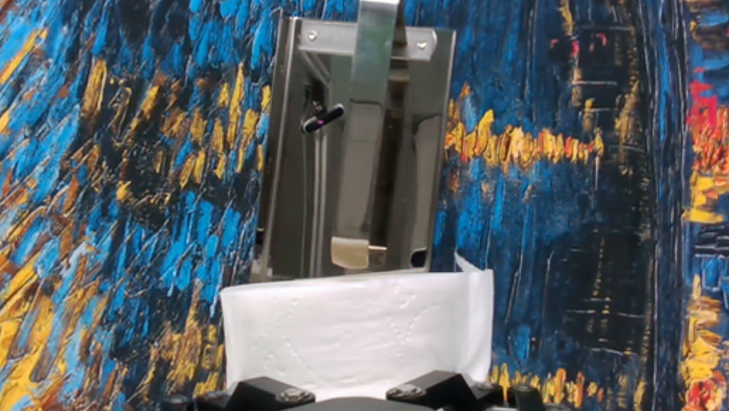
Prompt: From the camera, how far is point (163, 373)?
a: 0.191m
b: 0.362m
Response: b

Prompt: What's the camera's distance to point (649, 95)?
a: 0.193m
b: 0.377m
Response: b

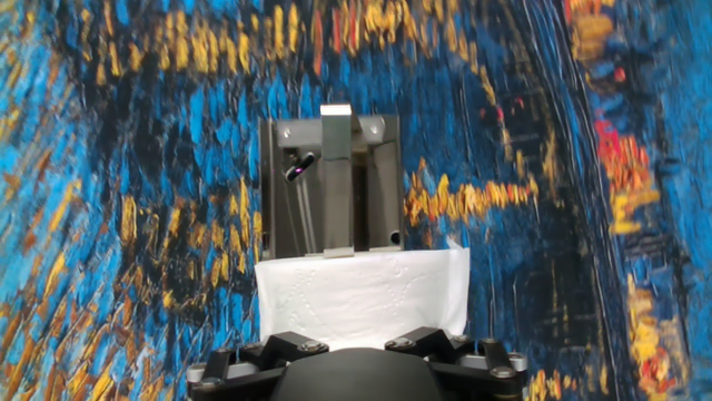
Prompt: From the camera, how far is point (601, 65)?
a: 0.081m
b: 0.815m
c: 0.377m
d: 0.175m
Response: c

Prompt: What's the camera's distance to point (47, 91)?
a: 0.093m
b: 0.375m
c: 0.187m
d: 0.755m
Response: b

